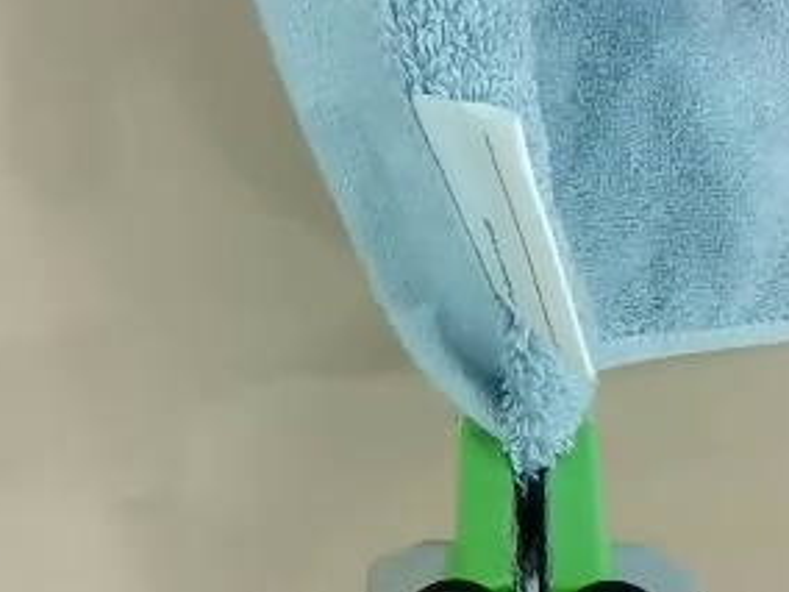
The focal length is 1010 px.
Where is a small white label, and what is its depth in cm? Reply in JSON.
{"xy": [473, 137], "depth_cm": 12.8}
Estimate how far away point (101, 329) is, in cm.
24.2
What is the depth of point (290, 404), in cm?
25.6
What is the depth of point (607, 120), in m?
0.239
